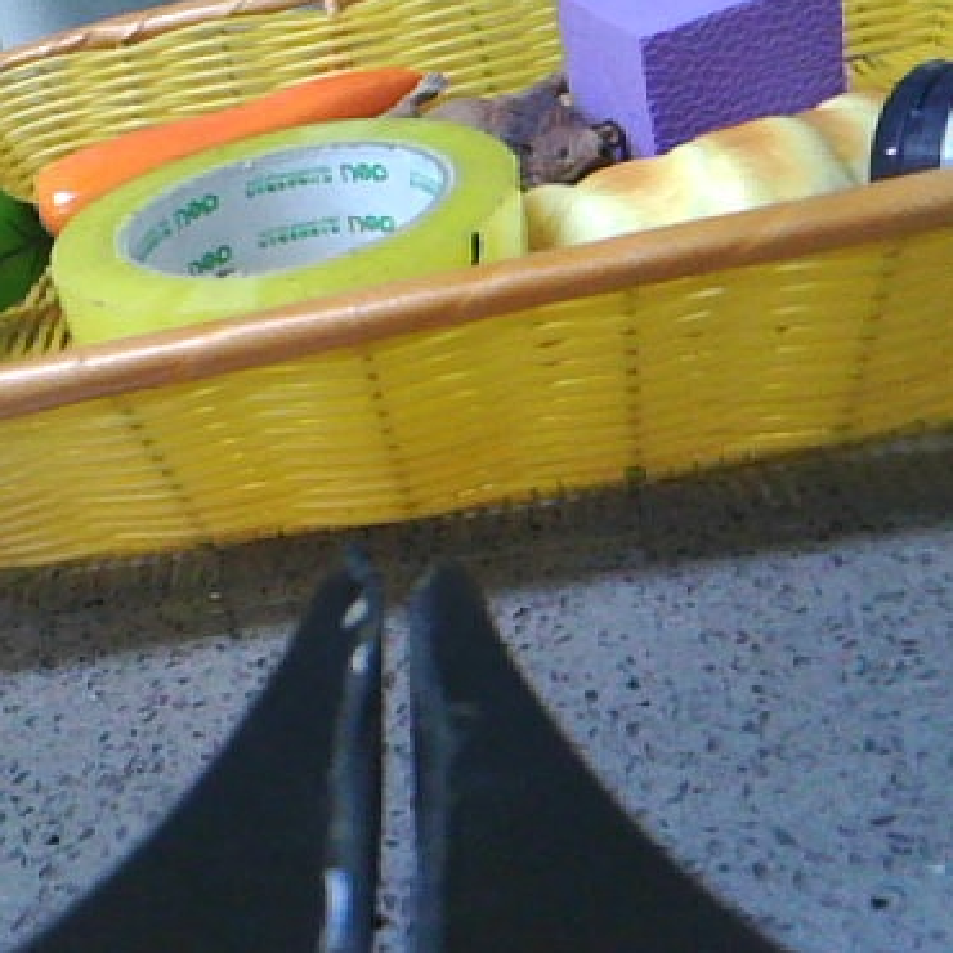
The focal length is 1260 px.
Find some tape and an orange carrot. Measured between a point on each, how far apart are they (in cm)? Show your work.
Tape: at (320, 209), depth ≈ 34.2 cm
Orange carrot: at (86, 173), depth ≈ 39.4 cm
Difference across the image ≈ 7.7 cm
Depth difference = 39.4 - 34.2 = 5.2 cm
Distance = √(difference across the image² + depth difference²) = √(7.7² + 5.2²) = 9.3 cm
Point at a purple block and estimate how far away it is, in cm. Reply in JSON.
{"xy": [714, 32], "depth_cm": 34.2}
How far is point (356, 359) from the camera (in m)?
0.220
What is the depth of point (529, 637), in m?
0.232
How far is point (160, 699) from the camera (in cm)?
23.7
